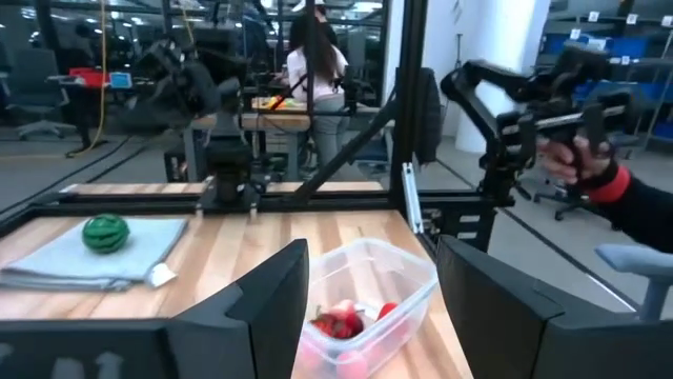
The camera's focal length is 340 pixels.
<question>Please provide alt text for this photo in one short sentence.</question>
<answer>A gripper's dark jaws face a wooden table holding a clear container of red items and a green ball-shaped object on a folded cloth.</answer>
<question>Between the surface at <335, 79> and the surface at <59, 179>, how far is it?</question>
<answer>2.62 m</answer>
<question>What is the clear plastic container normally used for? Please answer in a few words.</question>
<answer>Storing food or small items.</answer>
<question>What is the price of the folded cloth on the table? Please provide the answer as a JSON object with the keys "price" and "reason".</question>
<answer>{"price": null, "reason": "The price of the cloth cannot be determined from the photo."}</answer>
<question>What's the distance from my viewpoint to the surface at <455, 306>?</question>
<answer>0.09 m</answer>
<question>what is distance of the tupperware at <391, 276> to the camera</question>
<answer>0.43 m</answer>
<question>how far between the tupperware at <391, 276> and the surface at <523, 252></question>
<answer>2.37 m</answer>
